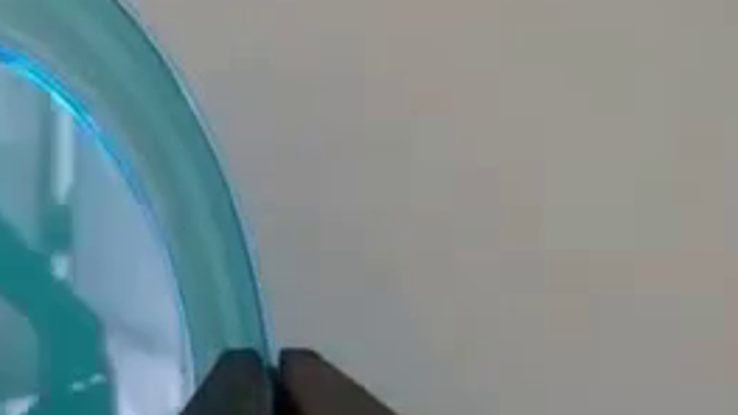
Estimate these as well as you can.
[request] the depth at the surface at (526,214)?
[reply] 0.191 m
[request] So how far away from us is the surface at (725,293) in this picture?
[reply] 0.189 m
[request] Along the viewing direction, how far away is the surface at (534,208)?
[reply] 0.191 m
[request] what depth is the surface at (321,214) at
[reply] 0.187 m
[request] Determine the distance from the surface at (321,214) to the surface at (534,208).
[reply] 0.042 m
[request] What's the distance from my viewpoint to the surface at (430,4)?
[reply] 0.202 m
